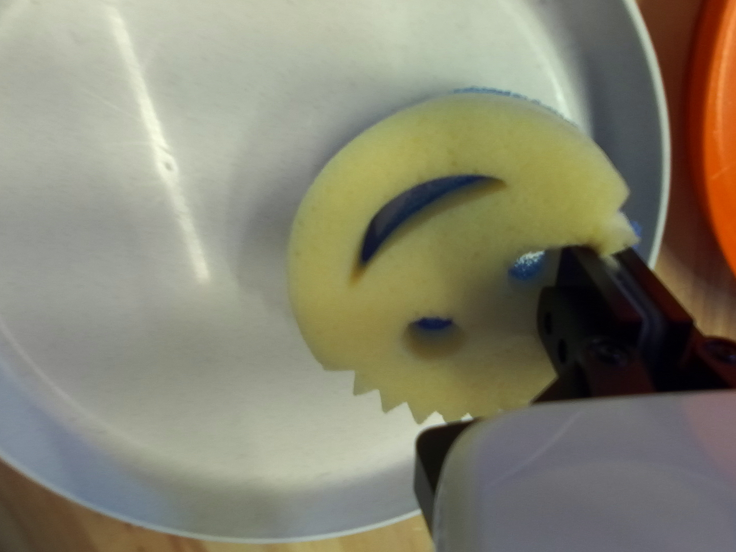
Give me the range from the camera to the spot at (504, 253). 14.9 cm
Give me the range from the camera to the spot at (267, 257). 19.6 cm
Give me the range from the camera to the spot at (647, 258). 19.0 cm
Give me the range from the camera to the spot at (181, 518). 21.7 cm
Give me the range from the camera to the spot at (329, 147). 18.2 cm
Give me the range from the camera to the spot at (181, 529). 21.4 cm
